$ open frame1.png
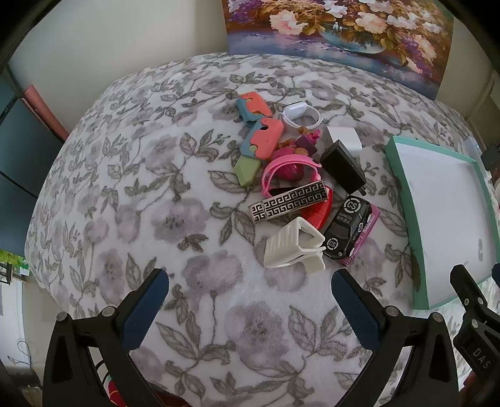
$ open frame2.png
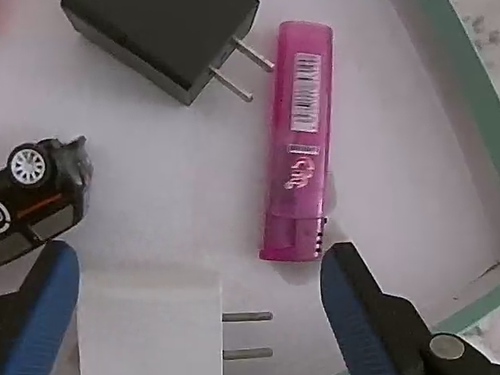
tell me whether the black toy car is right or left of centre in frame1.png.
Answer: right
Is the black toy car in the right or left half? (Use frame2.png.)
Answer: left
